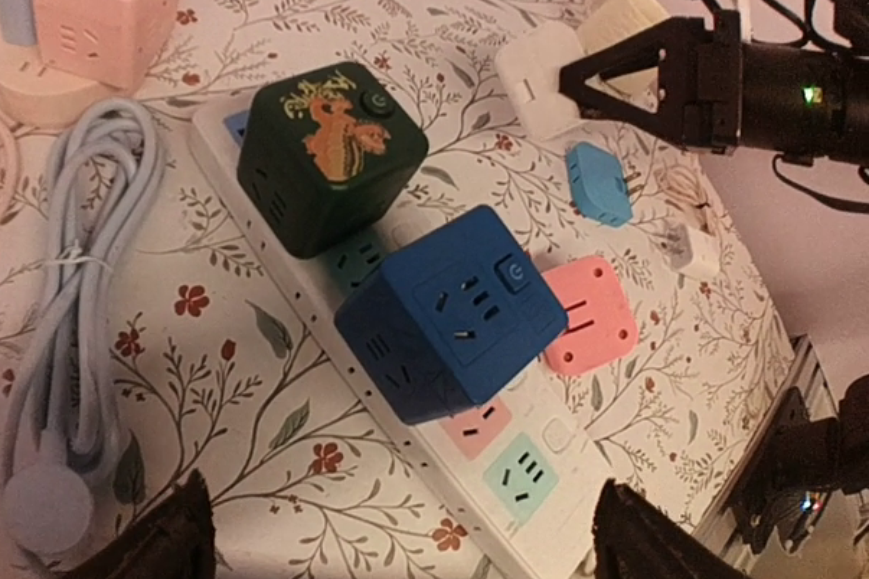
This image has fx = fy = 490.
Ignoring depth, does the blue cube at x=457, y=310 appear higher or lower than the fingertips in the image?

higher

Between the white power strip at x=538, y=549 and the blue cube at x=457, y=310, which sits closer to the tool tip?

blue cube

